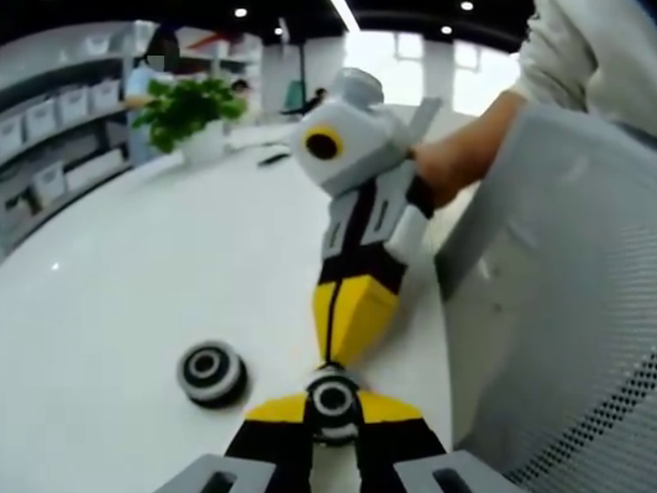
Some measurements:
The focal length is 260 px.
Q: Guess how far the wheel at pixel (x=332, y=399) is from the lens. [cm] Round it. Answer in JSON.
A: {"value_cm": 12}
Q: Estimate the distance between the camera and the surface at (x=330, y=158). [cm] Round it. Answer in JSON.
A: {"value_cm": 18}
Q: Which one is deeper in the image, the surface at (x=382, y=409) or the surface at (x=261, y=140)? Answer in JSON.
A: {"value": "surface at (x=261, y=140)"}
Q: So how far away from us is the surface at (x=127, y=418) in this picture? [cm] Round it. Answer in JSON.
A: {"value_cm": 11}
